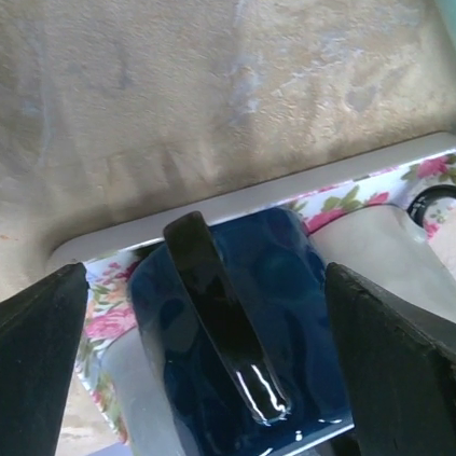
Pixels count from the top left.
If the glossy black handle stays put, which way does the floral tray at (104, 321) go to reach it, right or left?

Right

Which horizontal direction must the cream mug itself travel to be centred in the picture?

Left

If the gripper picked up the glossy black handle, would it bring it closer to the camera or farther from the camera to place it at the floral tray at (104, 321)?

Farther

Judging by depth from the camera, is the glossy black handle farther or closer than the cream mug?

Closer

